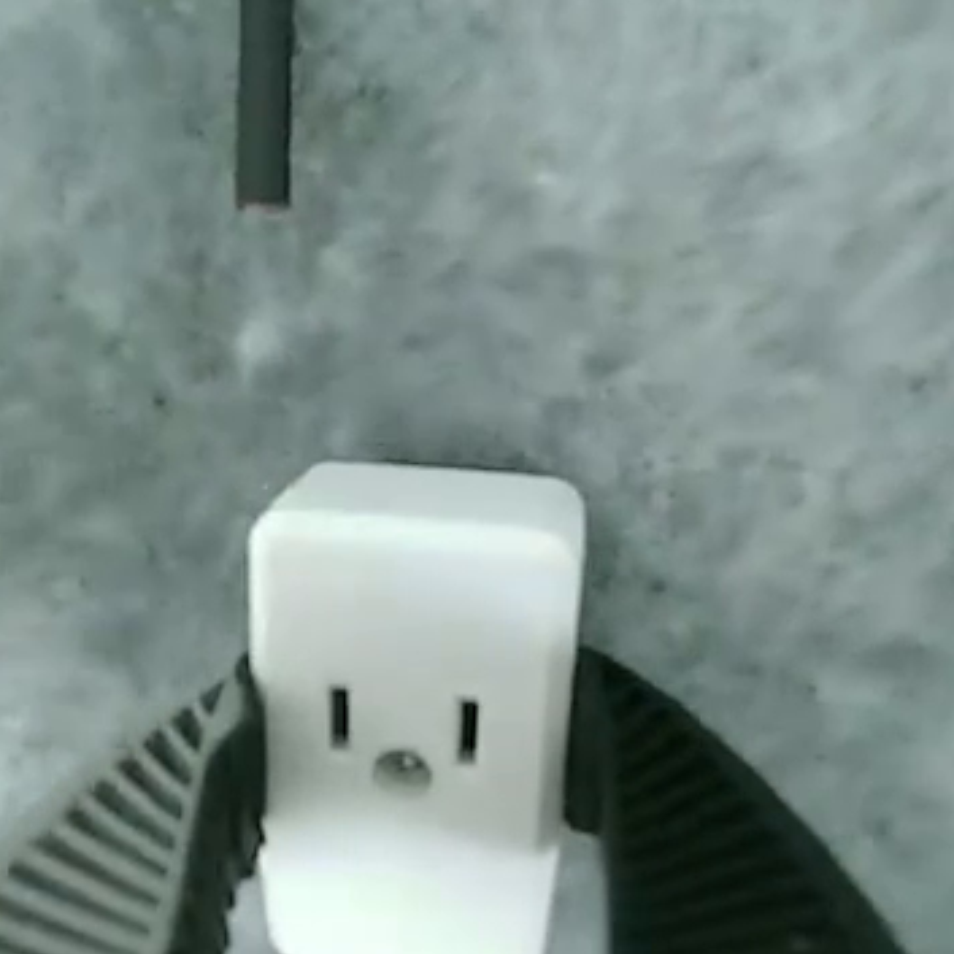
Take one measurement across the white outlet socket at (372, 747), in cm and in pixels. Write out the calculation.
Actual size ≈ 2.8 cm
Endpoints: (265, 740), (567, 762)
Size in pixels = √((567 - 265)² + (762 - 740)²) = 303 px
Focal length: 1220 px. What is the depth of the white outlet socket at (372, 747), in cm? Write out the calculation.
Distance from the camera = focal length × actual size / size in pixels = 1220 × 2.8 / 303 = 11.3 cm
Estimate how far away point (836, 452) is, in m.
0.121
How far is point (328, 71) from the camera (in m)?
0.122
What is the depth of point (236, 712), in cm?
11.1
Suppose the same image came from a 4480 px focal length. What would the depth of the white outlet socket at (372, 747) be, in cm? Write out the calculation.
Distance from the camera = focal length × actual size / size in pixels = 4480 × 2.8 / 303 = 41.4 cm
